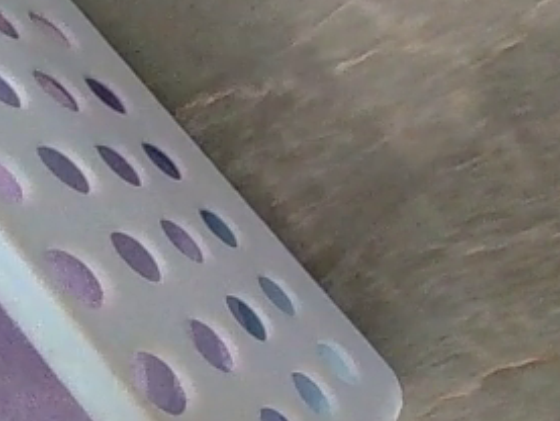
Quick one: depth of the basket at pixel (108, 262)?
I'd say 96 mm.
the surface at (19, 15) or the surface at (142, 276) nearer to camera
I'd say the surface at (142, 276).
How far away does the surface at (526, 96) sit from the point where this was shot?
Close to 134 mm.
